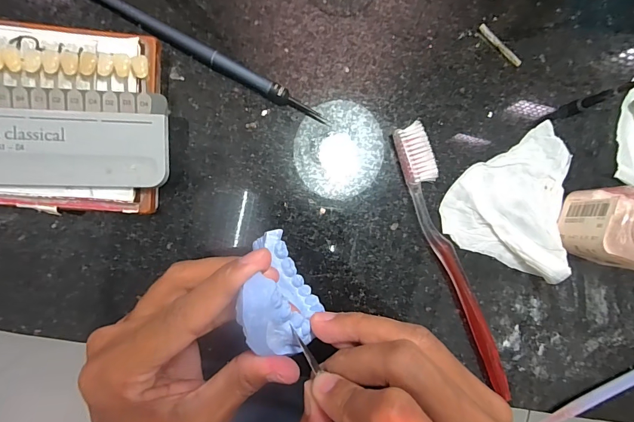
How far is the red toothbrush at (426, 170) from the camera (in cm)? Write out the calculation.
Edge pixels: (408, 125), (496, 393)
Physical size parallel to the image plane ≈ 18.1 cm
Size in the image = sqrt((496 - 408)^2 + (393 - 125)^2) = 282 px
Focal length ≈ 370 px
Depth = focal length * physical size / size in the image = 370 * 18.1 / 282 = 23.7 cm
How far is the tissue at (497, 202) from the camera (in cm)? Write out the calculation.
Edge pixels: (547, 120), (547, 283)
Physical size parallel to the image plane ≈ 10.4 cm
Size in the image = 283 - 120 = 163 px
Depth = focal length * physical size / size in the image = 370 * 10.4 / 163 = 23.6 cm
